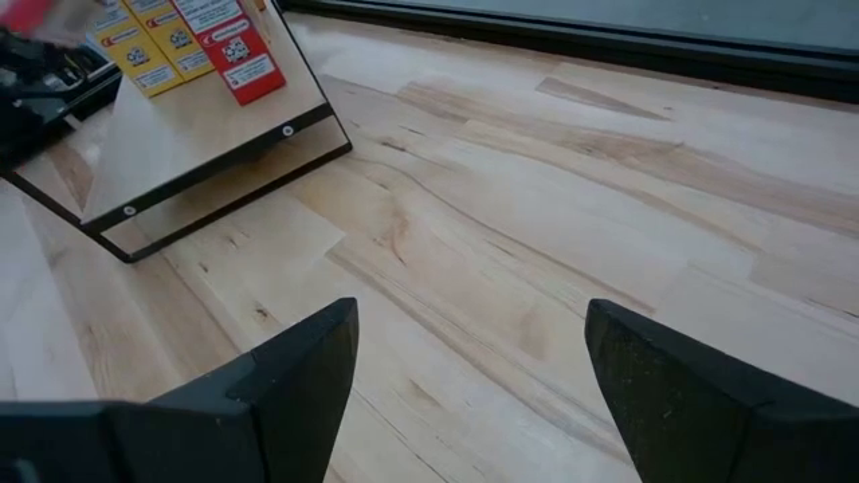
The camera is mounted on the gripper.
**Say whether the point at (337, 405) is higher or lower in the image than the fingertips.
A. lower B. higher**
A

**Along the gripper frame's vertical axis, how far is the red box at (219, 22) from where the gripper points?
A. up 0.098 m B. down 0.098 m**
A

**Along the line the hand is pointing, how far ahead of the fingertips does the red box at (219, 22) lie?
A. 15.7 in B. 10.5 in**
B

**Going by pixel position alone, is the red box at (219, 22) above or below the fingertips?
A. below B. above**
B

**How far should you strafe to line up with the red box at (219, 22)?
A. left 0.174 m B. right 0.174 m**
A

